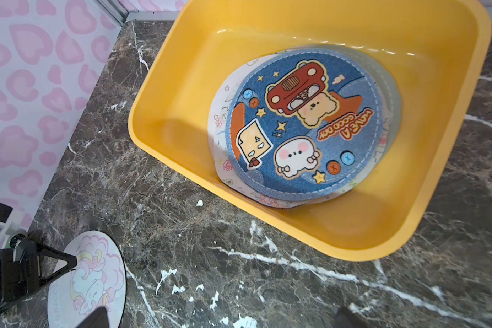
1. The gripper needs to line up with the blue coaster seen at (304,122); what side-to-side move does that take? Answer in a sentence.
The arm's lateral step to align the jaws with the blue coaster seen at (304,122) is 9.5 cm right.
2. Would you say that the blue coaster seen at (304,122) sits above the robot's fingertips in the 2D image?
Yes.
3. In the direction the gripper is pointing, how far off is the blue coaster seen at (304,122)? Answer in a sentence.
The axial distance from the jaws to the blue coaster seen at (304,122) is 20.8 cm.
